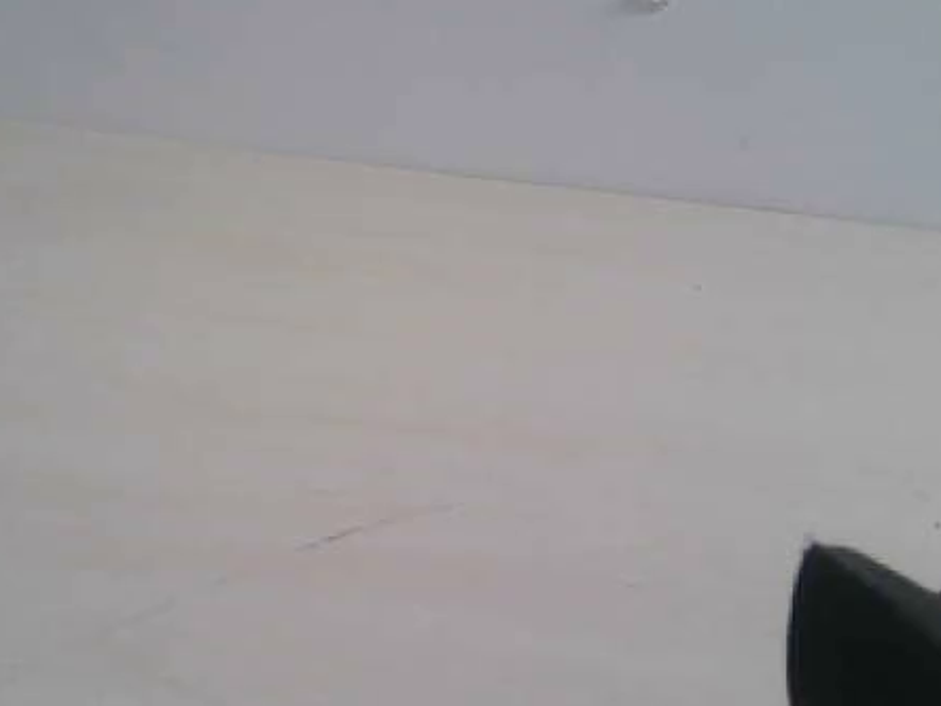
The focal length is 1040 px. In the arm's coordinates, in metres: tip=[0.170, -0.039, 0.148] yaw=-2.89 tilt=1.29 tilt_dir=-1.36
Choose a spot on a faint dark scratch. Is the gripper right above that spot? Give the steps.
Faint dark scratch: at (376, 524)
Going straight down, the gripper lands: below the picture
Offset right in the picture ≈ 0.033 m
Offset up in the picture ≈ 0.206 m
Picture right, in the arm's axes = (cos(yaw), sin(yaw)) = (cos(-2.89), sin(-2.89)) = (-0.969, -0.249)
Picture up, in the arm's axes = (-sin(yaw), cos(yaw)) = (0.249, -0.969)
Move = offset right · picture right + offset up · picture up = 0.033 · (-0.969, -0.249) + 0.206 · (0.249, -0.969) = (0.019, -0.208) m
New position = tip + move = (0.170, -0.039) + (0.019, -0.208) = (0.189, -0.247) m
Length of the move = √(0.019² + (-0.208)²) = 0.209 m
Lined up (within 0.02 m)? 0.209 ≥ 0.02, so no
